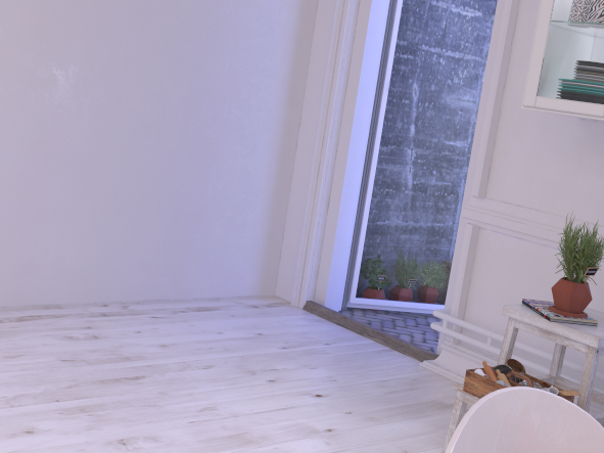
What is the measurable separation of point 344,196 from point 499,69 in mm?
1246

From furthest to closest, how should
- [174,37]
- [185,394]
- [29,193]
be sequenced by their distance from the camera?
[174,37] > [29,193] > [185,394]

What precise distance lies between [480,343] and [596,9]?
5.01 ft

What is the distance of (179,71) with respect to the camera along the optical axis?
4.49 m

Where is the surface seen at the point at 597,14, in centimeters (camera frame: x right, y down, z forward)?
(104, -75, 315)

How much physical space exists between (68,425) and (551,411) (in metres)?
2.10

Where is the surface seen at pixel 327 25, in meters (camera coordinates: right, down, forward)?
(0.14, -1.09, 4.87)

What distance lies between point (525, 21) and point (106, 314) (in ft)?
7.64

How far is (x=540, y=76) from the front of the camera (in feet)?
10.9

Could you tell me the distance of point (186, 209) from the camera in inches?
185

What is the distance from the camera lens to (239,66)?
471 centimetres

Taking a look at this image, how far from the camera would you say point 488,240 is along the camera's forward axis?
13.1 feet

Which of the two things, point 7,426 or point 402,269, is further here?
point 402,269

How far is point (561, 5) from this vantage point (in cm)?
326

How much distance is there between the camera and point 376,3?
4702 millimetres

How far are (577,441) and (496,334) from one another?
105 inches

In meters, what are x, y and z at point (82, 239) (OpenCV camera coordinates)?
(-1.04, 0.06, 4.36)

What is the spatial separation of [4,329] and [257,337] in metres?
1.12

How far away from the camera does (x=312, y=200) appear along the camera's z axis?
16.1ft

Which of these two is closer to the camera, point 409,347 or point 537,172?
point 537,172

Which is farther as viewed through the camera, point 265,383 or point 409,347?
point 409,347

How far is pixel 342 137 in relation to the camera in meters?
4.83

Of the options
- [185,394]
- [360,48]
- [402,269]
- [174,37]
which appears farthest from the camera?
[402,269]
